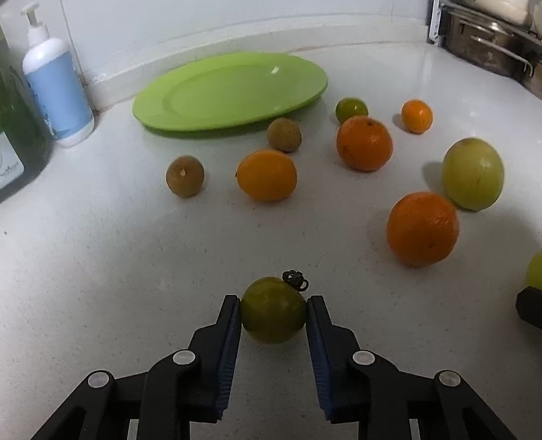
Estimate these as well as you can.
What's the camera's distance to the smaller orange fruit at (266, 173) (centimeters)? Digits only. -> 17.2
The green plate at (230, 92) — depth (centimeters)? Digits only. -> 30.4
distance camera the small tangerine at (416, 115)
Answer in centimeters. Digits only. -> 22.6
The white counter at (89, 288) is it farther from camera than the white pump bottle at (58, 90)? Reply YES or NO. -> NO
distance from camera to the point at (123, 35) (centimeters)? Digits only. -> 29.6
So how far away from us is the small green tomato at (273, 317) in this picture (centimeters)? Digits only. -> 10.6
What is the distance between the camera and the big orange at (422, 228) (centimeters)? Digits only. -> 12.8
